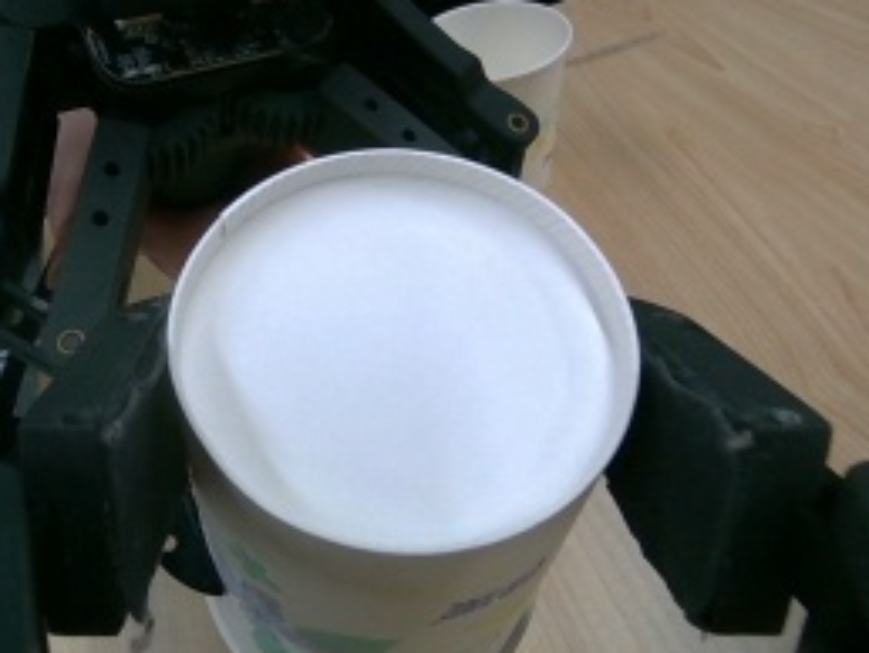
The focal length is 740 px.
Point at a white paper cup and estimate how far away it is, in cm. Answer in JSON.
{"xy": [402, 338], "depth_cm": 8.4}
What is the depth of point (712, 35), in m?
0.431
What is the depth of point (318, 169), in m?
0.091
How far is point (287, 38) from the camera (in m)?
0.150
